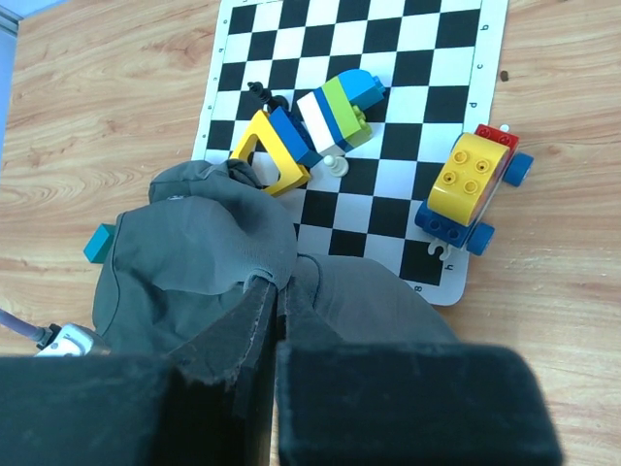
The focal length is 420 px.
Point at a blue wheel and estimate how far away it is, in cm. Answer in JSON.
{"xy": [518, 169], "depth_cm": 33.3}
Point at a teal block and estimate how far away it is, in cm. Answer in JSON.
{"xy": [101, 242], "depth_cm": 54.7}
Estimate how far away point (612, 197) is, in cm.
31.8
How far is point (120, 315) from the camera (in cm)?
50.1
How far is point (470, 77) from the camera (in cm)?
37.8
